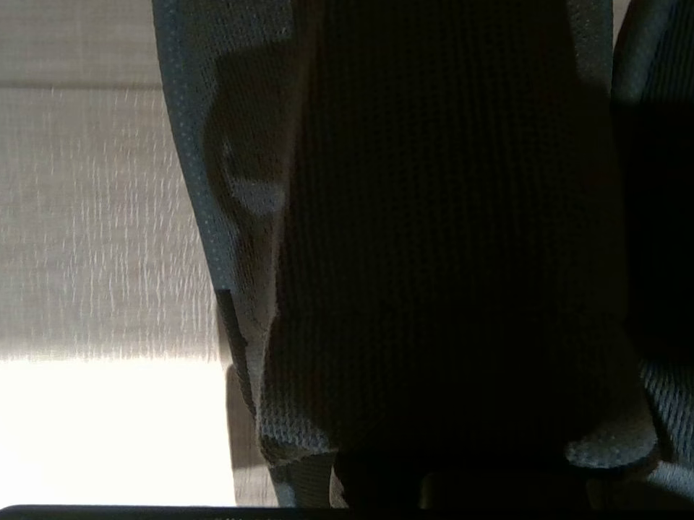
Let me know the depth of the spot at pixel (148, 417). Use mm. 136 millimetres from the camera.
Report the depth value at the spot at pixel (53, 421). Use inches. It's 5.4 inches away.
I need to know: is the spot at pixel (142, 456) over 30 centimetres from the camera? No
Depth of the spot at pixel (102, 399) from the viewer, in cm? The depth is 13.6 centimetres.
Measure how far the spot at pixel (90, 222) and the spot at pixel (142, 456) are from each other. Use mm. My estimate is 67 millimetres.
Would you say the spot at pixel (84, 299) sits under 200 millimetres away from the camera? Yes
